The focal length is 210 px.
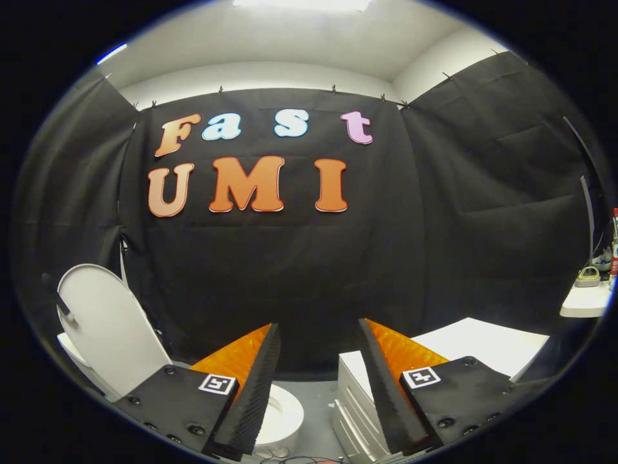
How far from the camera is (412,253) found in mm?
1073

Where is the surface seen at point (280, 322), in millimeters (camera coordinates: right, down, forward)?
(-155, 555, 1032)

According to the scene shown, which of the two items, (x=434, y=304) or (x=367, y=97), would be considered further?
(x=367, y=97)

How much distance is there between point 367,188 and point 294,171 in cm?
40.4

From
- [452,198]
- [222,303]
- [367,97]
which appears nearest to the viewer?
[452,198]

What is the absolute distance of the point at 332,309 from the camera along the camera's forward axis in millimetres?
1053

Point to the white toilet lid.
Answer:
[107,326]

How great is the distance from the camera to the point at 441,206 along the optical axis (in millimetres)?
973

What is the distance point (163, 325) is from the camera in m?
1.05

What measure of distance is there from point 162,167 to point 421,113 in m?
1.63

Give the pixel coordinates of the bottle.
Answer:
[615, 249]

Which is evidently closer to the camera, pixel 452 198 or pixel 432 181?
pixel 452 198

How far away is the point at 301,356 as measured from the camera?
104.2 centimetres

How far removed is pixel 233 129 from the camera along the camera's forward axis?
3.343 ft

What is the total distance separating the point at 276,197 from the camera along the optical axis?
103.2cm

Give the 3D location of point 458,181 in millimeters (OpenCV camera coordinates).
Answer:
(760, -309, 861)

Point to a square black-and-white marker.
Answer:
(217,384)

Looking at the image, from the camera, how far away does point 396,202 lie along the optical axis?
42.87 inches

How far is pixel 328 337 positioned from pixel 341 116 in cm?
149.5

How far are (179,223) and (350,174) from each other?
3.191ft
